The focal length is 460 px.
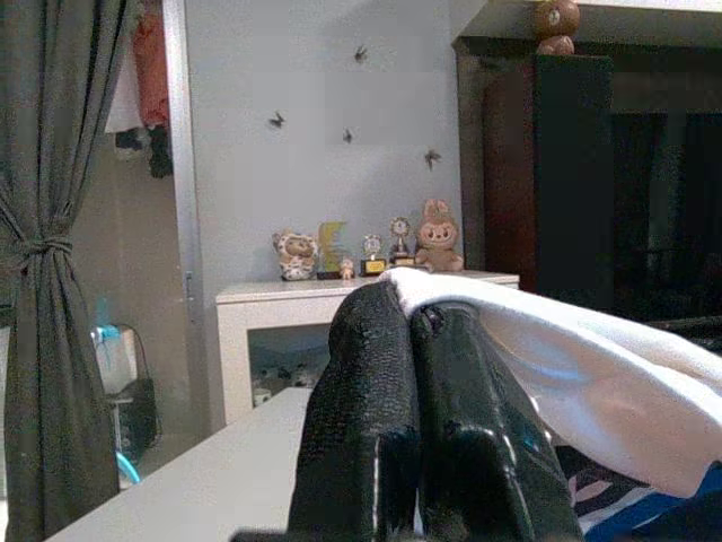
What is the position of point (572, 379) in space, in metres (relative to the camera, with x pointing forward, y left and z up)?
(0.091, -0.041, -0.021)

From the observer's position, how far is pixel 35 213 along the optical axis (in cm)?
111.2

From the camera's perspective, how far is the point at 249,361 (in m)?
1.032

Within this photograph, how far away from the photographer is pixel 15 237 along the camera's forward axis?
1110 mm

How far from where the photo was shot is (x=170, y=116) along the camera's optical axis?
1.319 metres

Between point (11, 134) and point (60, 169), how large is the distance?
4.74 inches

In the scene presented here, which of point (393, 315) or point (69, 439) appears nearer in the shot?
point (393, 315)

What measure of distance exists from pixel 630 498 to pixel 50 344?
1329 mm

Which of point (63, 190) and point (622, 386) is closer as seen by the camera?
point (622, 386)

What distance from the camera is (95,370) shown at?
115.6 centimetres

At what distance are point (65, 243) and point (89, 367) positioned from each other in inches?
12.63

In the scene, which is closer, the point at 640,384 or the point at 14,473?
the point at 640,384

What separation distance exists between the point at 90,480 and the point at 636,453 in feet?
4.415

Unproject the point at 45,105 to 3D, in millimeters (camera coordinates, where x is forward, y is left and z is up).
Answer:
(1104, 784, 409)

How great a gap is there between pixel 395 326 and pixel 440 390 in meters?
0.015

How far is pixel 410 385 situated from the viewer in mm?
64

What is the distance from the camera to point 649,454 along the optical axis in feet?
0.297

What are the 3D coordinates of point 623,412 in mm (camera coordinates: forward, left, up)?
(90, -51, -28)

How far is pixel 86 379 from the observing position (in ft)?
3.720

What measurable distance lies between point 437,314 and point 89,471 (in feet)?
4.376

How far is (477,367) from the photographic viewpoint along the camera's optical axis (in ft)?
0.219
